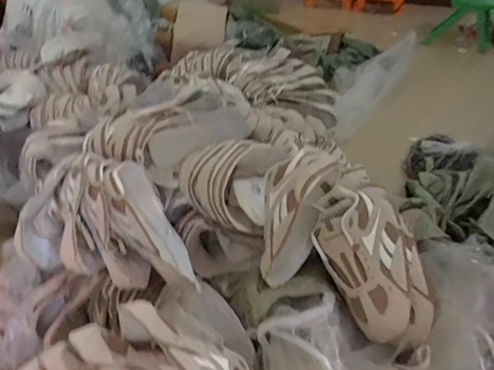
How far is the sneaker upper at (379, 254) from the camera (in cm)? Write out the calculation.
Edges: (334, 186), (420, 341)
True span ≈ 32.9 cm
Span in pixels = √((420 - 334)² + (341 - 186)²) = 177 px
Focal length ≈ 430 px
Depth = focal length × true span / span in pixels = 430 × 32.9 / 177 = 79.9 cm
